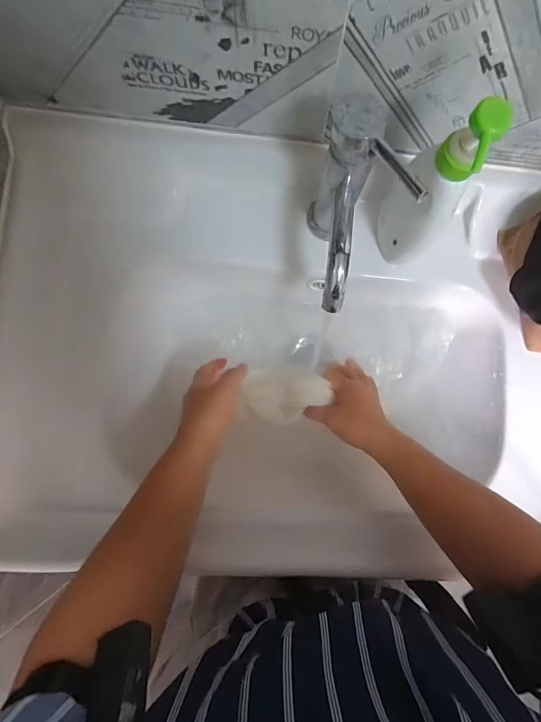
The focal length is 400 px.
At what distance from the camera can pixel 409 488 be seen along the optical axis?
39.9cm

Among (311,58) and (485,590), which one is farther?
(311,58)

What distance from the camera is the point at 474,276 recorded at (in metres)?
0.508

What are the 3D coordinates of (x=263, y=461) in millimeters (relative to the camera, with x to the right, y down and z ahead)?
(-5, 149, 579)

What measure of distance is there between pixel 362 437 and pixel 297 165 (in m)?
0.323

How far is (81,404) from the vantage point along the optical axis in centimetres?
46.3

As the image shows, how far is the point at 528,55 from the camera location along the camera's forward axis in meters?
0.335

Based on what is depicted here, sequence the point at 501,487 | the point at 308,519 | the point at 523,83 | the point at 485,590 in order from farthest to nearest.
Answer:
the point at 308,519, the point at 501,487, the point at 523,83, the point at 485,590

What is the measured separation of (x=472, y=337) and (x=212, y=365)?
339 mm

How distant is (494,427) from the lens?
0.481m

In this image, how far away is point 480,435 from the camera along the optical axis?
49.0cm

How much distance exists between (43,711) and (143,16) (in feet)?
1.647

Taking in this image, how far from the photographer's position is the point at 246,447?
578 millimetres

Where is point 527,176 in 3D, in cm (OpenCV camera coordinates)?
(30.9, -21.7, 46.6)

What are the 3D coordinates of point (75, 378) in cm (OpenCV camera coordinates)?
(-21.0, 2.2, 46.3)

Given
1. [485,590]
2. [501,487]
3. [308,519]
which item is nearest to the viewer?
[485,590]

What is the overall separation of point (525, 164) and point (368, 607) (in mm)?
521

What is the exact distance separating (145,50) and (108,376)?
321 mm

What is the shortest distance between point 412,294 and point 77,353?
1.395ft

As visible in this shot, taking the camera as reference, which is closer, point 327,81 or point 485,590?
point 485,590

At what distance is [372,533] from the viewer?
535mm

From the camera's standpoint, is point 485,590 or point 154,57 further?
point 154,57

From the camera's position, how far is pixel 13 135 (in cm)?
47.8
